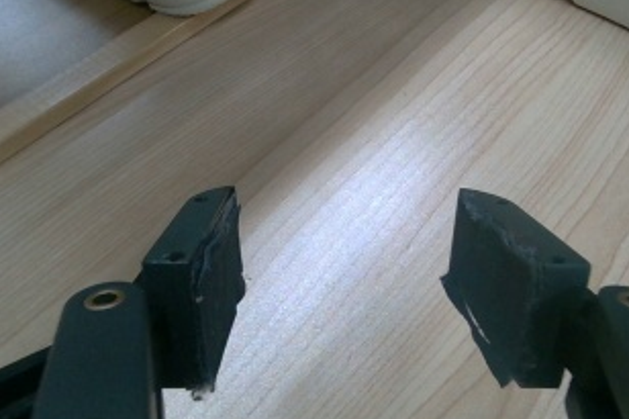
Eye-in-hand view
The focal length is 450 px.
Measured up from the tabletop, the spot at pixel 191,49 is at 0.0 centimeters.
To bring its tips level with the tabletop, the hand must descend 6.8 centimeters.
